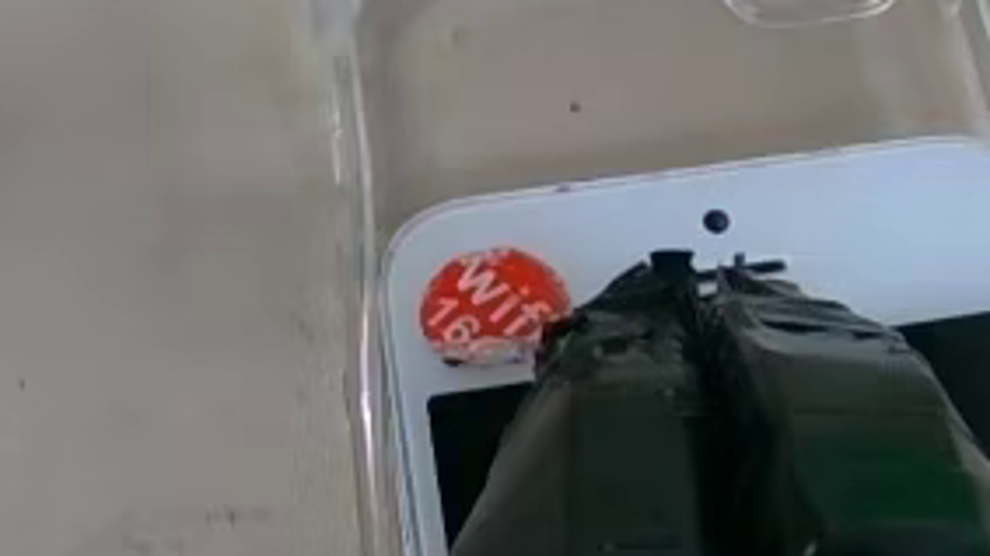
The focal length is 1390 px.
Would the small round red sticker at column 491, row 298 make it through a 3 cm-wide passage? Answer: Yes.
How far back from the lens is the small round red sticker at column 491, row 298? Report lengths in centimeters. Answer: Maybe 10 cm.
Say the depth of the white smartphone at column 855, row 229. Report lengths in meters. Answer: It's 0.11 m away.
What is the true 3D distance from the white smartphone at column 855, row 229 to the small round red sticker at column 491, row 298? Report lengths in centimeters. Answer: They're about 3 cm apart.
